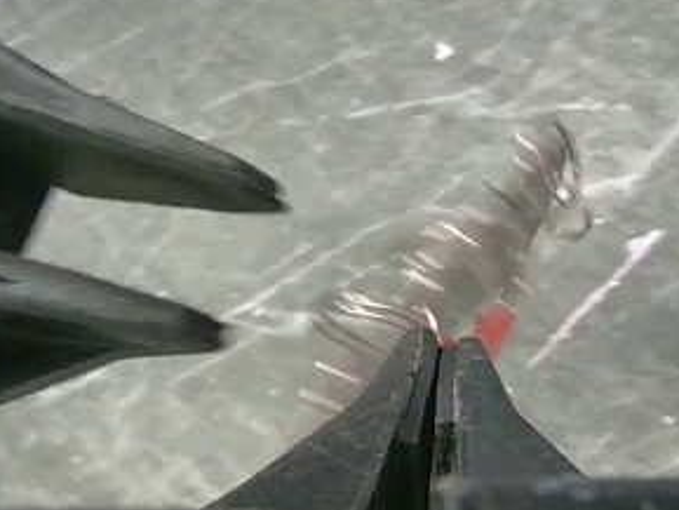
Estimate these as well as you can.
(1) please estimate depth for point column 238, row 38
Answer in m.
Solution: 0.626
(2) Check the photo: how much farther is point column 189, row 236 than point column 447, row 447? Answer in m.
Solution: 0.480
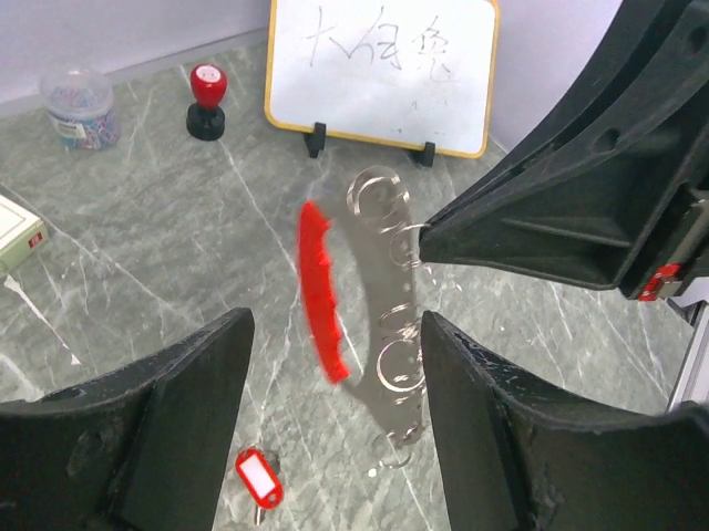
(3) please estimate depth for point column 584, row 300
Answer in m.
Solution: 0.560
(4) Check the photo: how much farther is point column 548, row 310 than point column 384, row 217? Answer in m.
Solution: 0.344
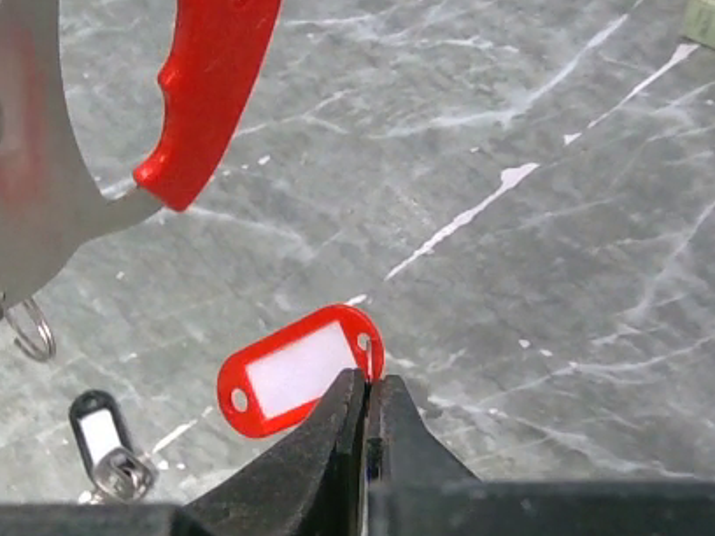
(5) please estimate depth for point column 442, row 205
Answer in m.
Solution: 0.355
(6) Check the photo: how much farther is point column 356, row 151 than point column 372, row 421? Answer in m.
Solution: 0.266
